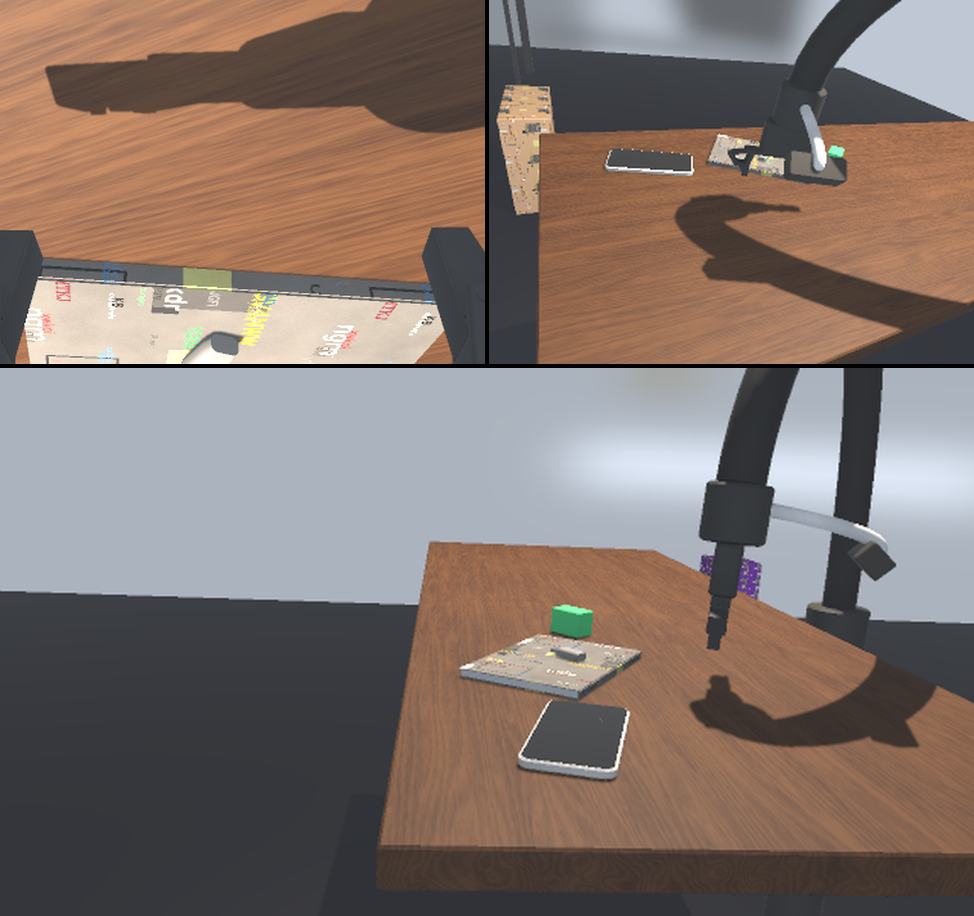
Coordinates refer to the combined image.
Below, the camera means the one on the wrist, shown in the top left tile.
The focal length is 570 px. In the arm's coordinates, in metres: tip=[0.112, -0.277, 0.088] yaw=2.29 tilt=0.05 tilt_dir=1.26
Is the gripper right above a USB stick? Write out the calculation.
USB stick: at (208, 359)
Where the gripper would land: (225, 104)
Error right in the picture ≈ -0.011 m
Error up in the picture ≈ -0.140 m
Picture right, in the arm's axes = (cos(yaw), sin(yaw)) = (cos(2.29), sin(2.29)) = (-0.659, 0.752)
Picture up, in the arm's axes = (-sin(yaw), cos(yaw)) = (-0.752, -0.659)
Move = error right * picture right + error up * picture up = -0.011 * (-0.659, 0.752) + (-0.140) * (-0.752, -0.659) = (0.113, 0.084) m
Target = tip + move = (0.112, -0.277) + (0.113, 0.084) = (0.225, -0.193) m
Distance to move = sqrt(0.113^2 + 0.084^2) = 0.141 m
Lined up (within 0.02 m)? 0.141 >= 0.02, so no
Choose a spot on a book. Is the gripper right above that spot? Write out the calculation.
Book: at (267, 314)
Where the gripper would land: (225, 104)
Error right in the picture ≈ 0.016 m
Error up in the picture ≈ -0.118 m
Picture right, in the arm's axes = (cos(yaw), sin(yaw)) = (cos(2.29), sin(2.29)) = (-0.659, 0.752)
Picture up, in the arm's axes = (-sin(yaw), cos(yaw)) = (-0.752, -0.659)
Move = error right * picture right + error up * picture up = 0.016 * (-0.659, 0.752) + (-0.118) * (-0.752, -0.659) = (0.078, 0.090) m
Target = tip + move = (0.112, -0.277) + (0.078, 0.090) = (0.190, -0.187) m
Distance to move = sqrt(0.078^2 + 0.090^2) = 0.119 m
Lined up (within 0.02 m)? 0.119 >= 0.02, so no
